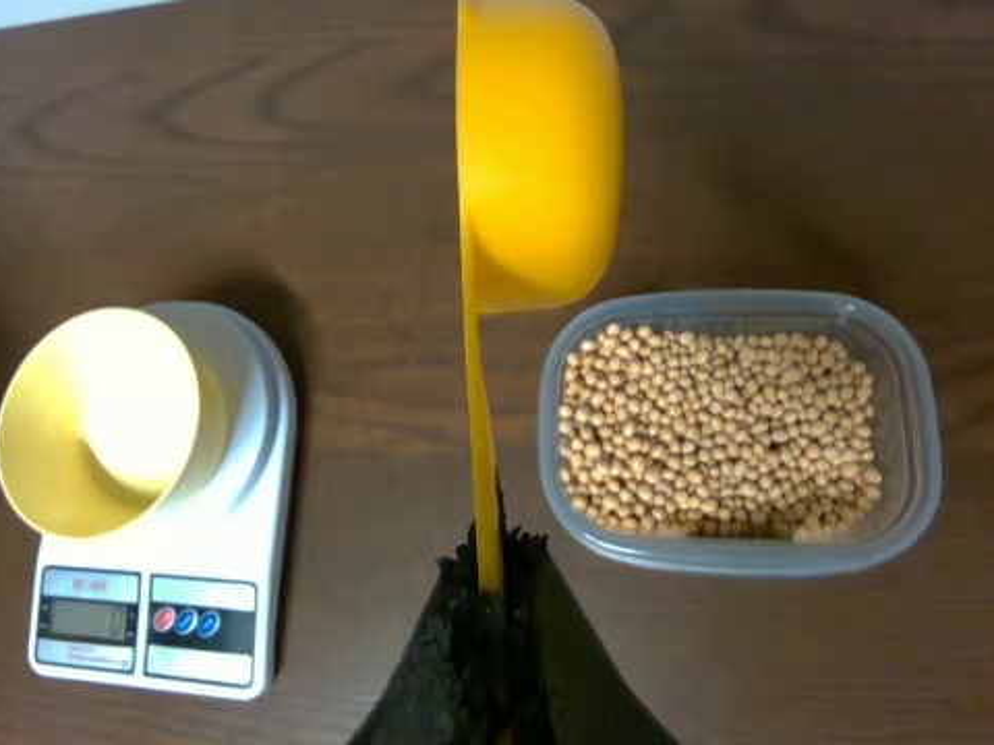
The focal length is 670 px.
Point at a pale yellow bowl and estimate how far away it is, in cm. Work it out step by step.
Pixel: (110, 412)
Edges: (57, 328), (144, 511)
Apparent span = sqrt((144 - 57)^2 + (511 - 328)^2) = 203 px
True span ≈ 10.8 cm
Distance = focal length * true span / apparent span = 670 * 10.8 / 203 = 35.6 cm
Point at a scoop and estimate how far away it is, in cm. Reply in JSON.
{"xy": [539, 125], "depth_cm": 11.2}
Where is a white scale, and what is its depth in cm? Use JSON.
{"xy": [158, 592], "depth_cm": 37.6}
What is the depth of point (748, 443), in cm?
30.4
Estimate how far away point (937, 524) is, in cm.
32.4
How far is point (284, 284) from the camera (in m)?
0.432
